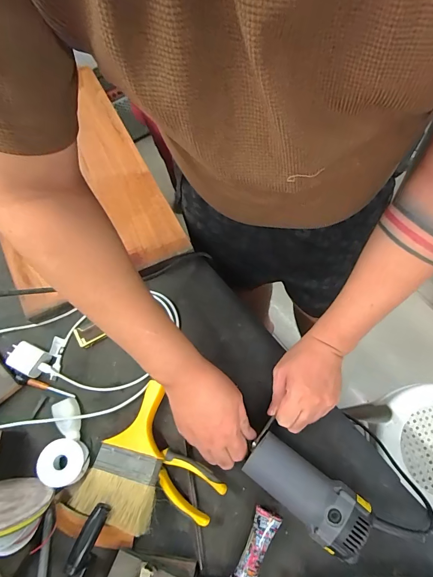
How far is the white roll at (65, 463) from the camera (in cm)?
46.4
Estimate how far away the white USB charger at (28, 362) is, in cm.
50.9
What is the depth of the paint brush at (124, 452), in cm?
46.1
